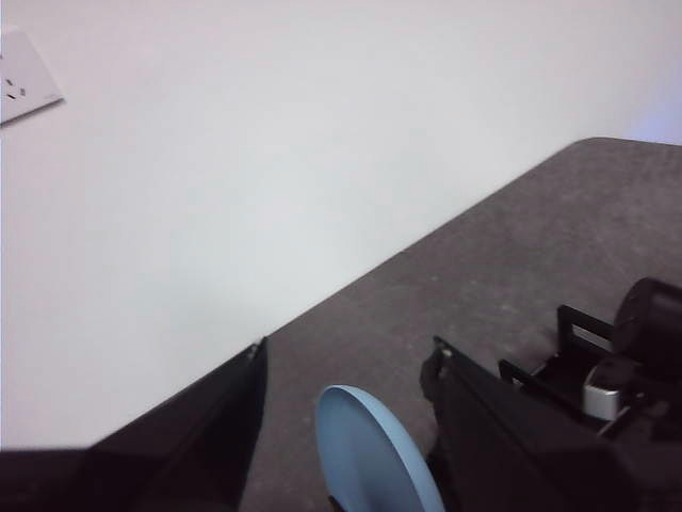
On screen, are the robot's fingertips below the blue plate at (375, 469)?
No
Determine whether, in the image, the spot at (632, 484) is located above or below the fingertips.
Below
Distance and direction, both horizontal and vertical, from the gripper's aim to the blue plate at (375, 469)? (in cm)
Right 2.6 cm; down 28.9 cm
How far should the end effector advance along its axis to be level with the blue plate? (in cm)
About 25.6 cm
